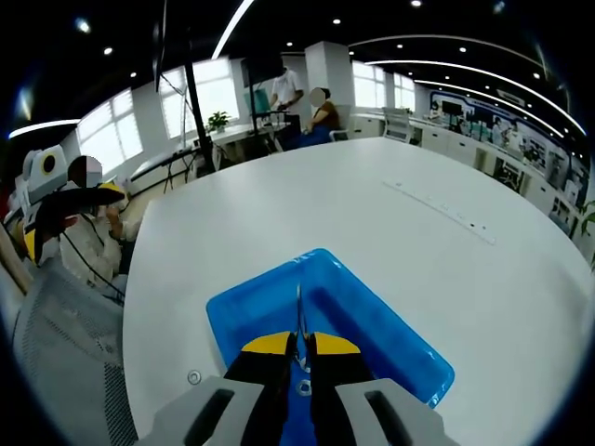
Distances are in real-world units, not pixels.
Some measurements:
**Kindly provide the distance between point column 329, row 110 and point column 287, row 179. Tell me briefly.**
179.0 cm

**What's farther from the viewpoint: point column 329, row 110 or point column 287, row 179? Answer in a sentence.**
Point column 329, row 110 is farther.

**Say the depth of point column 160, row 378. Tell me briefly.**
Around 12.5 cm.

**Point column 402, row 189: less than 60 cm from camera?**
yes

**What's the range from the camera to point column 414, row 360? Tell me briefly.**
Approximately 10.6 cm.

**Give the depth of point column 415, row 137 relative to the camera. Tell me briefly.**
Depth: 207.5 cm.

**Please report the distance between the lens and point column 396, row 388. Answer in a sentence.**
The camera is 4.5 cm from point column 396, row 388.

